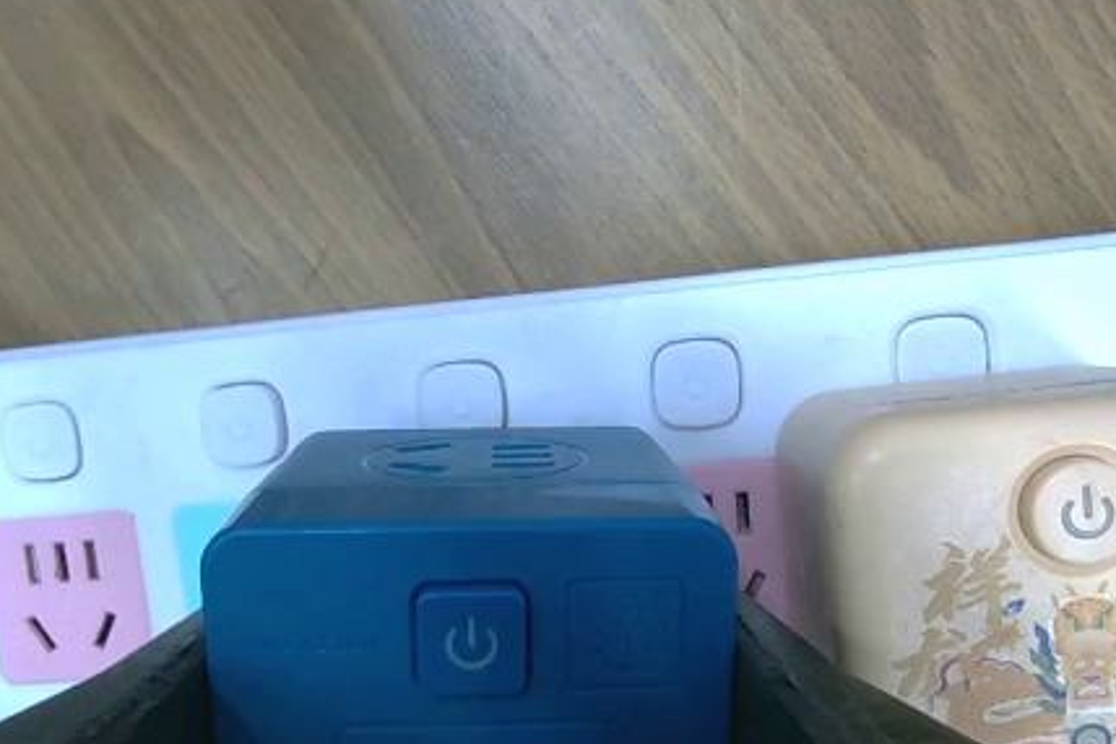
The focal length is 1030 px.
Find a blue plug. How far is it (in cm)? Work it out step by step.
Location: (469, 740)
Endpoints: (217, 715), (729, 705)
Size in the image = √((729 − 217)² + (715 − 705)²) = 512 px
Physical size ≈ 5.7 cm
Depth = focal length × physical size / size in the image = 1030 × 5.7 / 512 = 11.5 cm
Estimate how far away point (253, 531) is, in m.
0.112
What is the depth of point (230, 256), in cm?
21.6
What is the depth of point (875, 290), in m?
0.170
